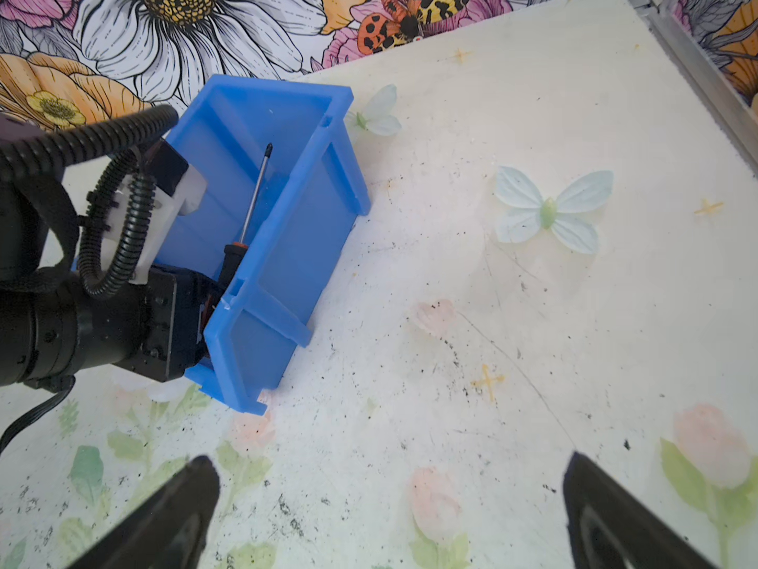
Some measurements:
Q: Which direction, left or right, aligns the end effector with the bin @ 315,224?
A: left
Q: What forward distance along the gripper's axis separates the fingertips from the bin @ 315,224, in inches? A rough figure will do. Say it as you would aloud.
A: nine inches
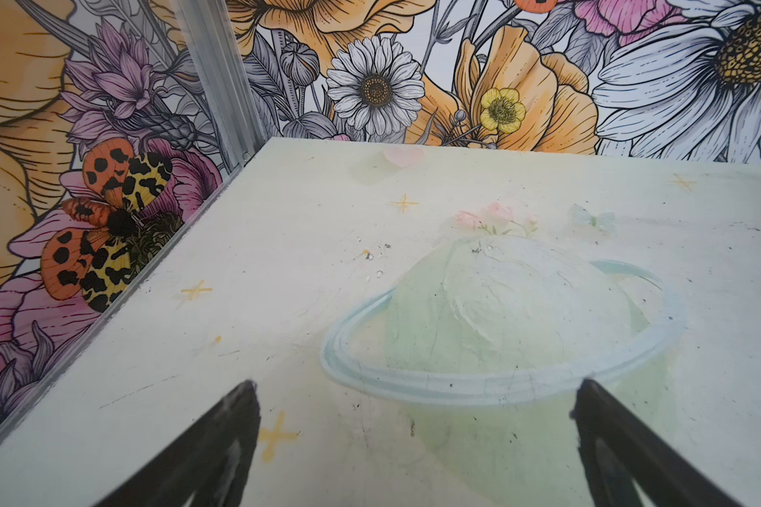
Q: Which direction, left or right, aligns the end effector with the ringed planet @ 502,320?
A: right
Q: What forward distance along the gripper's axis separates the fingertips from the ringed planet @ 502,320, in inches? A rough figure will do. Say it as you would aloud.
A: five inches
